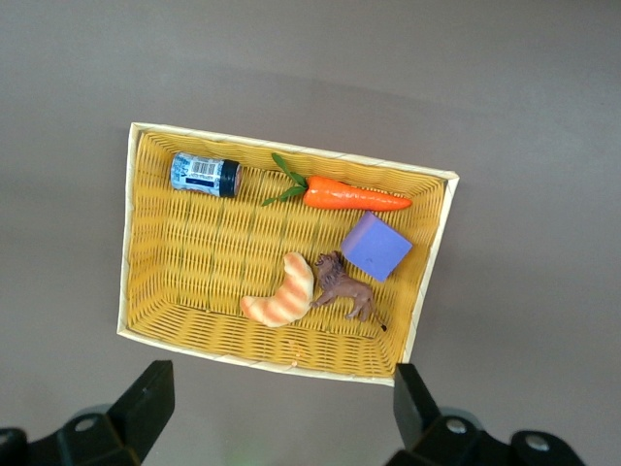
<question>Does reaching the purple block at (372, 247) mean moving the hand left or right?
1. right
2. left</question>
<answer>1</answer>
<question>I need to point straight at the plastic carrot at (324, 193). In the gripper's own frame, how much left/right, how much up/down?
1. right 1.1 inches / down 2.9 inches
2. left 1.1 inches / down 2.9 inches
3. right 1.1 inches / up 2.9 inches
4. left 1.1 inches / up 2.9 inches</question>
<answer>3</answer>
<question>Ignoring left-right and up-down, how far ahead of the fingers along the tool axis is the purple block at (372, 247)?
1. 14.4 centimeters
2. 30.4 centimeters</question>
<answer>2</answer>
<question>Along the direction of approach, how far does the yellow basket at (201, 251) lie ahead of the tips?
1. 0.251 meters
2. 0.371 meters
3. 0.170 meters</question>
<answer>2</answer>
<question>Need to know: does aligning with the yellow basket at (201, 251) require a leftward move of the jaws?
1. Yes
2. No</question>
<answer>1</answer>
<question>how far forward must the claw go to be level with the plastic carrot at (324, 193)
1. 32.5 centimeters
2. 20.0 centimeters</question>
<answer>1</answer>
